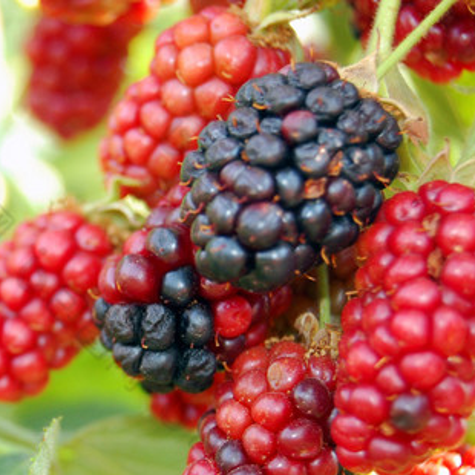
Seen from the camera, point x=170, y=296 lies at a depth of 5.5 inches.
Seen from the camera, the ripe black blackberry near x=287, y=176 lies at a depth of 5.1 inches.
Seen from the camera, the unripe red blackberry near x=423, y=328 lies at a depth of 4.9 inches.
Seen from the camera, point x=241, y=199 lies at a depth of 5.1 inches.
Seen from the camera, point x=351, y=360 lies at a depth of 5.0 inches.
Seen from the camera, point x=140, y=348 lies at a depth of 5.7 inches.
